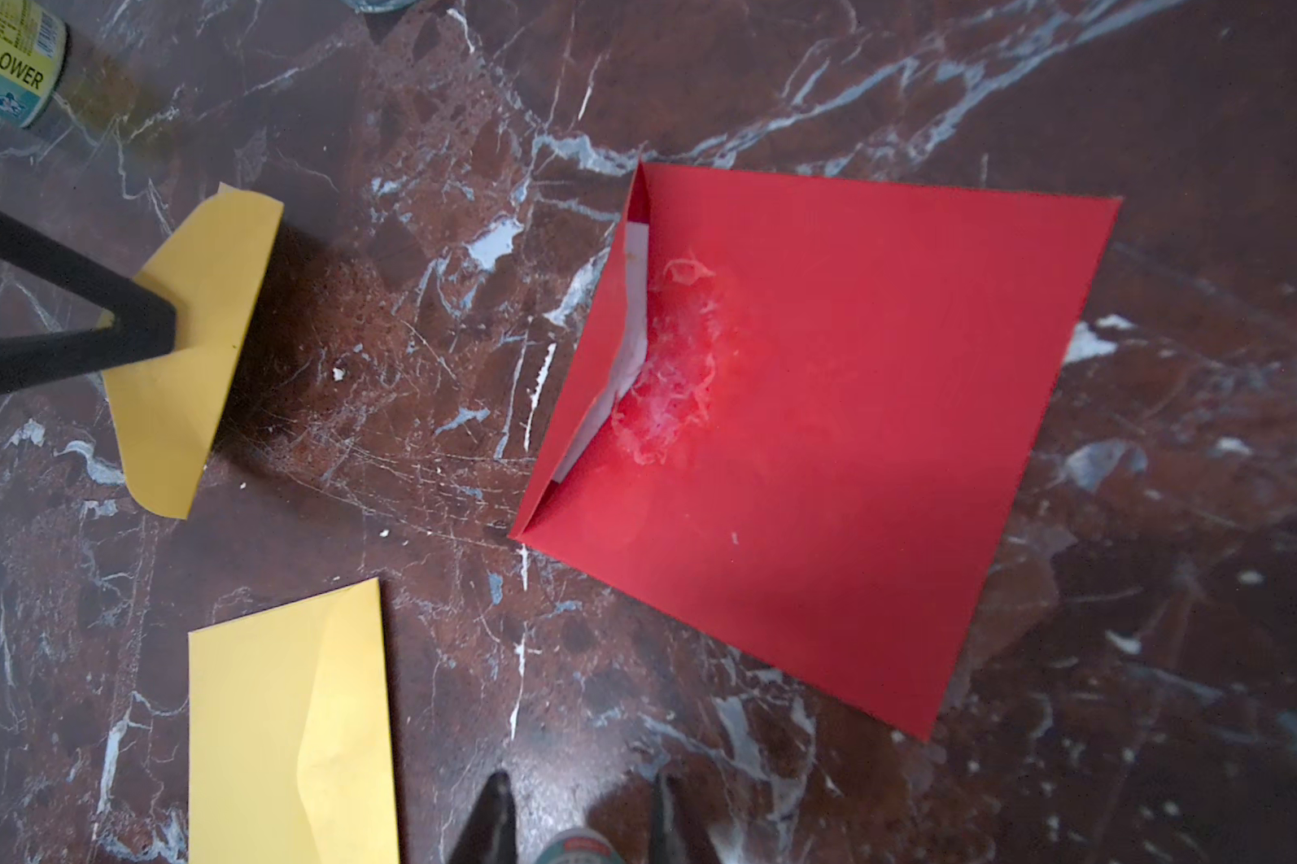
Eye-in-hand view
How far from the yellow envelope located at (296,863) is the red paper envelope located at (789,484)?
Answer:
~7.7 inches
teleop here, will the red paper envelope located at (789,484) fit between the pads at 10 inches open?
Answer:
Yes
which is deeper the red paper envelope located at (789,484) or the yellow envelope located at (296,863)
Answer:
The yellow envelope
